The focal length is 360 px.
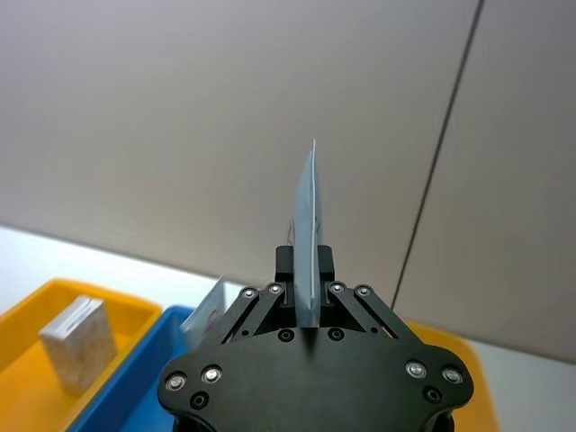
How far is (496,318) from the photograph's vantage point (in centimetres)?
53.2

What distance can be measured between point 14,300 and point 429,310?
0.64 m

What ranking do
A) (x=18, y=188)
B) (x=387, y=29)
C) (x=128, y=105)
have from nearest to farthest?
(x=387, y=29)
(x=128, y=105)
(x=18, y=188)

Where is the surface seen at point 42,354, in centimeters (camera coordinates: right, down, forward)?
(-31.6, 17.9, 44.8)

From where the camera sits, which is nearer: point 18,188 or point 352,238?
point 352,238

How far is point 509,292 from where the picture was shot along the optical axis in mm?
506

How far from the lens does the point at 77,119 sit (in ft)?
1.79

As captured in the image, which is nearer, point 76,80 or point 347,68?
point 347,68

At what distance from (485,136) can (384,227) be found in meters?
0.17

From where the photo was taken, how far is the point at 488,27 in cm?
36.7

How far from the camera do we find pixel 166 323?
447 millimetres

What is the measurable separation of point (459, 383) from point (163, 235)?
22.42 inches

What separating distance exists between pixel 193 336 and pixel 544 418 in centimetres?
47.5

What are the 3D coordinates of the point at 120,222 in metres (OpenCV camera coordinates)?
(-0.297, 0.014, 0.618)

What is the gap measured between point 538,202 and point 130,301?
1.752 ft

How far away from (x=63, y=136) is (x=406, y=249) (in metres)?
0.57

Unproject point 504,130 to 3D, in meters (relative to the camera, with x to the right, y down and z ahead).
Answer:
(0.249, -0.098, 0.406)

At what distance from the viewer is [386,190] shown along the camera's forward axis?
0.48 meters

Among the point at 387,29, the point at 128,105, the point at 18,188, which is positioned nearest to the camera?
the point at 387,29

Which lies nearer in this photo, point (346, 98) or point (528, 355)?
point (346, 98)

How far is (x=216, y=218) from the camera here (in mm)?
556

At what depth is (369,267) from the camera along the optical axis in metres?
0.54

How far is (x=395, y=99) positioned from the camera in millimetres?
421
